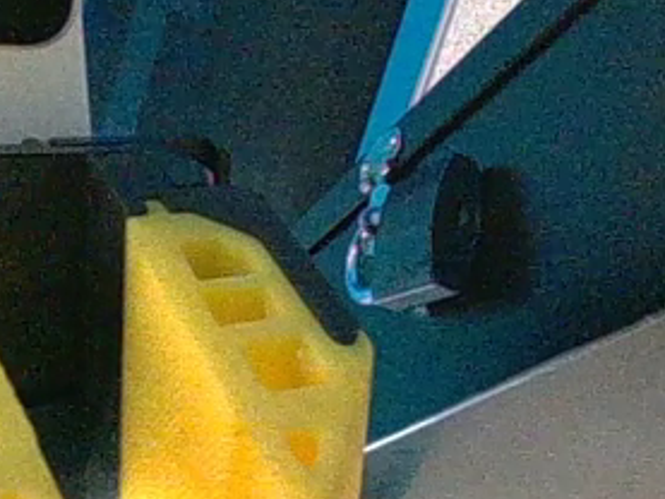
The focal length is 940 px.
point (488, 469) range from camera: 26.9 cm
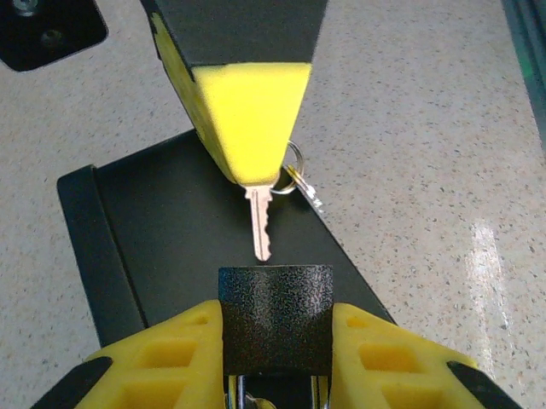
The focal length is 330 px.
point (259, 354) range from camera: 8.3 cm
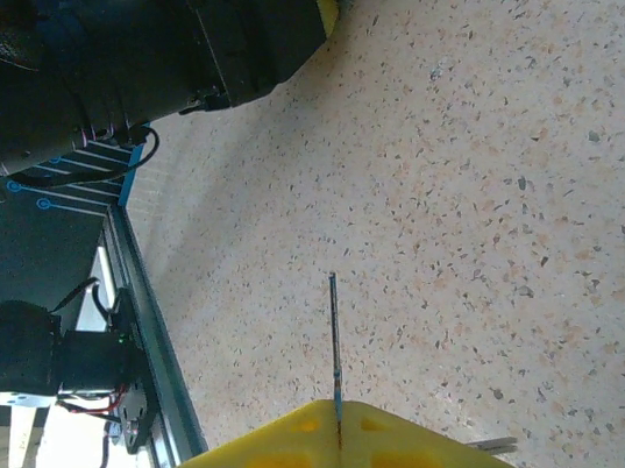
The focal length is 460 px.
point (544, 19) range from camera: 16.4 cm
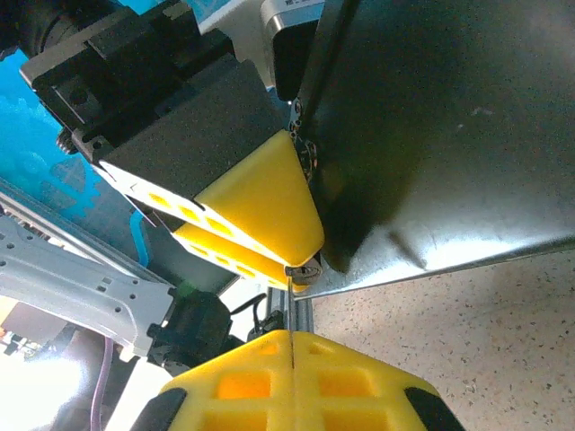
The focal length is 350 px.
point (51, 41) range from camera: 15.4 cm
